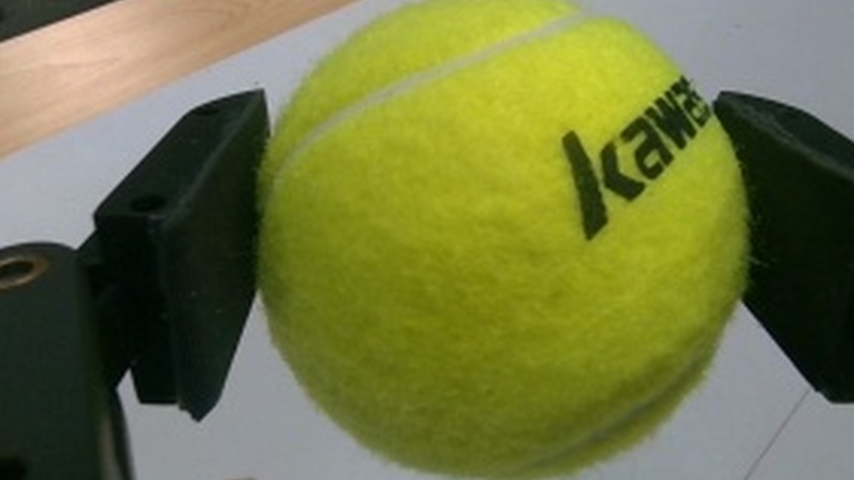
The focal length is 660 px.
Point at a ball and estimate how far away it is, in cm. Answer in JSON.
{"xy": [502, 232], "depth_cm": 7.6}
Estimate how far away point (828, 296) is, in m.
0.085
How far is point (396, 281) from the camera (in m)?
0.079
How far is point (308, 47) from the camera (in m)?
0.358
